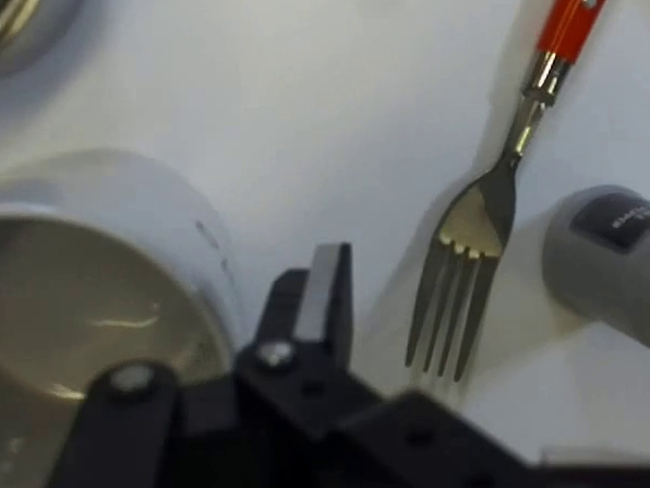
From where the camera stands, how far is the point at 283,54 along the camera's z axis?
9.86 inches

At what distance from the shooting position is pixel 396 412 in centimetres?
9.8

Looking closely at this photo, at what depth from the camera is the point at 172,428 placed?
0.348ft

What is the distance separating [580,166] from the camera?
0.266m

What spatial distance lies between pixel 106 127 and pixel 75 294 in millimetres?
52

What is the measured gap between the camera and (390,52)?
253 millimetres

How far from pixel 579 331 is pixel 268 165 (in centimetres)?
12.3

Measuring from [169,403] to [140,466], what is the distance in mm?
12

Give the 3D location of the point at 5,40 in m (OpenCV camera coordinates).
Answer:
(-0.077, -0.050, 0.203)

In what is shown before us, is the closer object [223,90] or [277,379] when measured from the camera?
[277,379]

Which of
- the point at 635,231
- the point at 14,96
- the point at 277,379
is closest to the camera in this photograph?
the point at 277,379

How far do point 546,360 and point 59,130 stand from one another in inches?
6.97

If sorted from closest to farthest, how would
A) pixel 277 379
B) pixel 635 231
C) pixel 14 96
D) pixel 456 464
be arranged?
pixel 456 464 → pixel 277 379 → pixel 635 231 → pixel 14 96

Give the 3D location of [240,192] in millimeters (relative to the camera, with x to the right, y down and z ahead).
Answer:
(-26, -17, 258)

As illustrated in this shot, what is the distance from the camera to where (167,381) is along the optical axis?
11.3cm

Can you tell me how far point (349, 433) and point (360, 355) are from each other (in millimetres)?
179

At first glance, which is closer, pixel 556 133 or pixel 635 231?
pixel 635 231

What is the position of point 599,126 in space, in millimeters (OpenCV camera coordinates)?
(94, -40, 263)

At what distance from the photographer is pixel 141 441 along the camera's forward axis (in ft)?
0.335

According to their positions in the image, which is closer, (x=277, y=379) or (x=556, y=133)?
(x=277, y=379)

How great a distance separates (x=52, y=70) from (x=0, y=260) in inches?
2.33

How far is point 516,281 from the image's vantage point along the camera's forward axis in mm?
272

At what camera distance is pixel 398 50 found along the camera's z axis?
0.830ft
